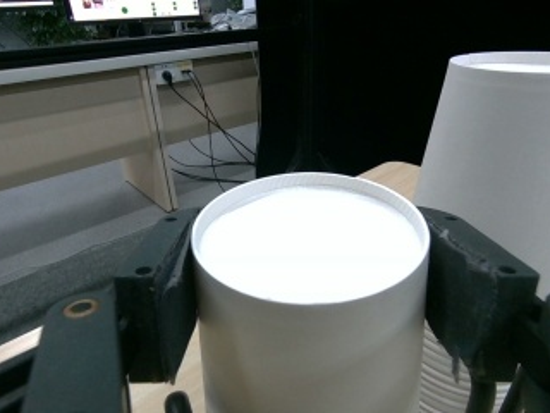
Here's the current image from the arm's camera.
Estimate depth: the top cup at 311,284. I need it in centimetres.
7.3
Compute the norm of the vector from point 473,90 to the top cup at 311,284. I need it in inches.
3.8
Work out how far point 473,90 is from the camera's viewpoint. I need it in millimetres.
124
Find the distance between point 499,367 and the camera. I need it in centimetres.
7.1
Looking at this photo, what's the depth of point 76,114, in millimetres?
1355
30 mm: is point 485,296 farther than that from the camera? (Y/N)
Y
